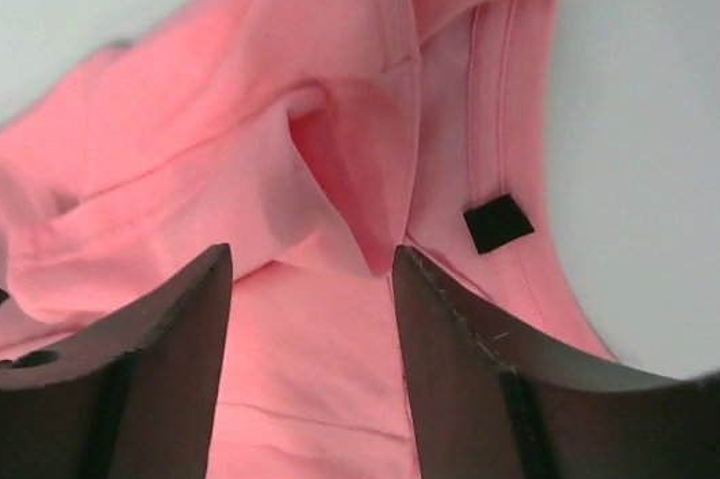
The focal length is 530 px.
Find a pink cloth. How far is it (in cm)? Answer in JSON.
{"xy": [314, 119], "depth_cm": 18.3}
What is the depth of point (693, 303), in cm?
16.2
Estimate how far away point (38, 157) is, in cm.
25.3
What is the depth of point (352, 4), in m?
0.162
